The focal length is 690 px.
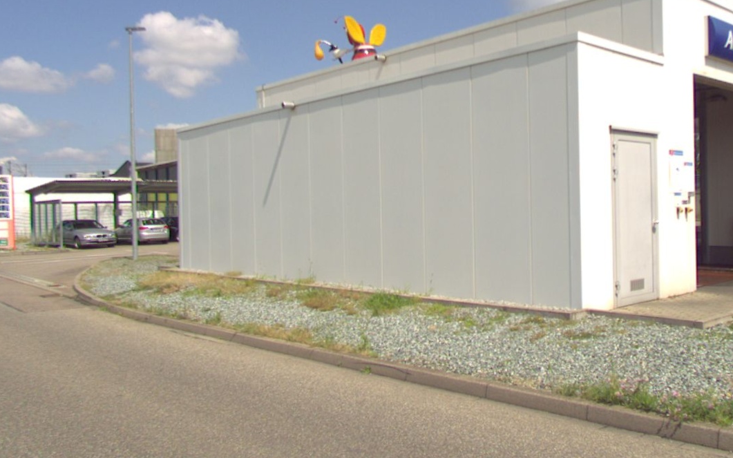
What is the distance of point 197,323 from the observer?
33.6ft

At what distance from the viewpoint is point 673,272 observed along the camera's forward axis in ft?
30.3

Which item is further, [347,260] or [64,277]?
[64,277]

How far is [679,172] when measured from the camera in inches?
368

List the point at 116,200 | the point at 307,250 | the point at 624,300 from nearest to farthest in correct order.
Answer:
the point at 624,300
the point at 307,250
the point at 116,200

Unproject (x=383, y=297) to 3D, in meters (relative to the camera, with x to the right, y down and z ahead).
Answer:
(0.27, 0.95, 9.95)

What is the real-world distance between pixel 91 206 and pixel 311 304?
110 feet

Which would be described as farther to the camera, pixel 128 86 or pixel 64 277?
pixel 128 86

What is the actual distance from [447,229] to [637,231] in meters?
2.59

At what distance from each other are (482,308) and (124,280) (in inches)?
440

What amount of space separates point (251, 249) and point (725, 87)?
9247 millimetres

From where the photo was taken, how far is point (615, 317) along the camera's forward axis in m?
7.53

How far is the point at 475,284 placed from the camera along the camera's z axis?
933 cm

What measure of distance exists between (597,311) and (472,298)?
6.06ft

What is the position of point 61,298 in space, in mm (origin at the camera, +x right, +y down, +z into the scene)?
(-6338, 1397, 15436)

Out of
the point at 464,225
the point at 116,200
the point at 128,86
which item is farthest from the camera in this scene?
the point at 116,200

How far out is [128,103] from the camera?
23046 mm

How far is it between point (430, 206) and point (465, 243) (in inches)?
33.8

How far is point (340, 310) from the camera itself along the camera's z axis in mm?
9941

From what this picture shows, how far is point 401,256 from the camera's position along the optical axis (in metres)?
10.5

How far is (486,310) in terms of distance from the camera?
8613 mm

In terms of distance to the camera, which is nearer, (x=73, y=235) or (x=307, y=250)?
(x=307, y=250)

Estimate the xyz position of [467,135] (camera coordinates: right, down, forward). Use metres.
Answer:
(1.40, -1.25, 9.36)
